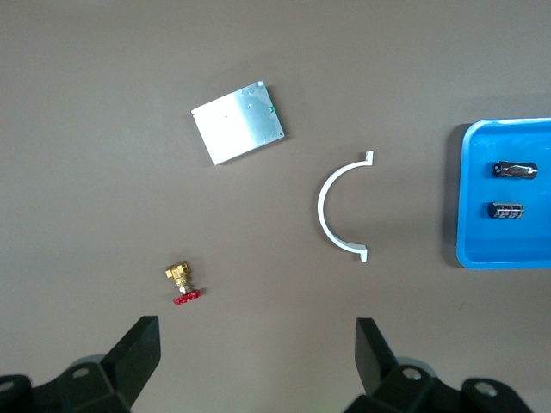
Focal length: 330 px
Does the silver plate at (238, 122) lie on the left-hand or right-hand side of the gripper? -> left
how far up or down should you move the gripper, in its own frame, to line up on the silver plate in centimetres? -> up 17.3 cm
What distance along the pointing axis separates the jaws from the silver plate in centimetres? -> roughly 41.0 cm
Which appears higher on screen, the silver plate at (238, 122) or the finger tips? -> the silver plate at (238, 122)
